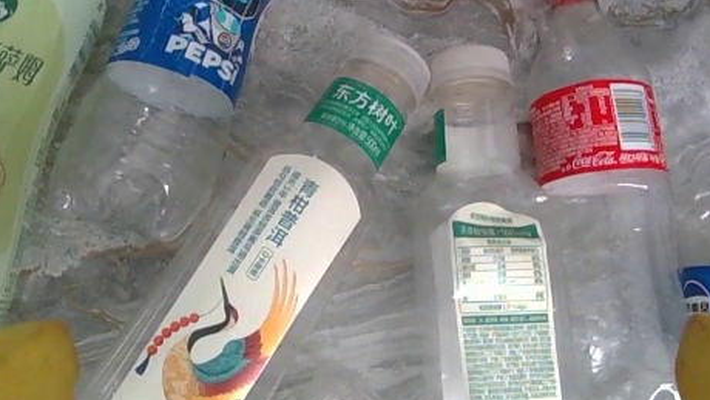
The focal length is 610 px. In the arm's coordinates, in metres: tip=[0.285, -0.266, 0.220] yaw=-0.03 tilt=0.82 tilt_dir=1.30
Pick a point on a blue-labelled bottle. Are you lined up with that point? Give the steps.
Blue-labelled bottle: at (136, 169)
Where the gripper would land if lowered vertically: (279, 344)
Gap right in the image ≈ -0.059 m
Gap up in the image ≈ 0.064 m
Image right, in the arm's axes = (cos(yaw), sin(yaw)) = (cos(-0.03), sin(-0.03)) = (1.000, -0.030)
Image up, in the arm's axes = (-sin(yaw), cos(yaw)) = (0.030, 1.000)
Move = gap right * image right + gap up * image up = -0.059 * (1.000, -0.030) + 0.064 * (0.030, 1.000) = (-0.057, 0.066) m
Target = tip + move = (0.285, -0.266) + (-0.057, 0.066) = (0.228, -0.200) m
Distance to move = sqrt((-0.057)^2 + 0.066^2) = 0.087 m
Lined up (within 0.02 m)? 0.087 >= 0.02, so no
